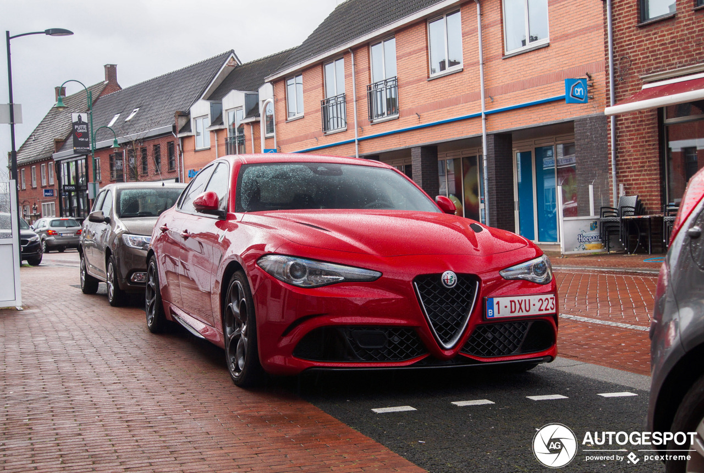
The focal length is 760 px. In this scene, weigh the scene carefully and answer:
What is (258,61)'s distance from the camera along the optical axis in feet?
135

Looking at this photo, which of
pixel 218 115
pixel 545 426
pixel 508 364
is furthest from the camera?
pixel 218 115

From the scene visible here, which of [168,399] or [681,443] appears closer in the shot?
[681,443]

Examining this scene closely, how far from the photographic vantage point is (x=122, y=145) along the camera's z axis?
161 ft

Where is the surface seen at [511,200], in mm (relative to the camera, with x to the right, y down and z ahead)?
(4196, -949, 20094)

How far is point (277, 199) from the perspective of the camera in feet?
18.6

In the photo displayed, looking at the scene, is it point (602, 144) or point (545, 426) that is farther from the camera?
point (602, 144)

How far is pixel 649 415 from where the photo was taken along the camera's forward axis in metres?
2.50

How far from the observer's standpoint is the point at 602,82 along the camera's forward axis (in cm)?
1644

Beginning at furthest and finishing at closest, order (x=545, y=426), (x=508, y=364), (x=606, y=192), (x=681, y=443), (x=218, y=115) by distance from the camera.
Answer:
(x=218, y=115) > (x=606, y=192) > (x=508, y=364) > (x=545, y=426) > (x=681, y=443)

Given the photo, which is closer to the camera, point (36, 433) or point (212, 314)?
point (36, 433)

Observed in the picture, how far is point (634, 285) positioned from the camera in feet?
34.3

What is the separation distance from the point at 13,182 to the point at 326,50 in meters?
16.8

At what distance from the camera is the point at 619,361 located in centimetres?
575

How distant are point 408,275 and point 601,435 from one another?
1355mm

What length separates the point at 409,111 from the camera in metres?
23.0

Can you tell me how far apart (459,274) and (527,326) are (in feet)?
2.15

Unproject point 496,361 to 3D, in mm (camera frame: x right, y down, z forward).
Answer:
(886, 768, 4680)

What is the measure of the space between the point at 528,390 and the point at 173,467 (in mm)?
2386

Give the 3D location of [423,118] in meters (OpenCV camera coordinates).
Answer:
(2.09, -3.46, 22.36)

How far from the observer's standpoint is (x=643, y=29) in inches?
605

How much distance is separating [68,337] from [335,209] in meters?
3.55

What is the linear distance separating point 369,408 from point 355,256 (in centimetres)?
89
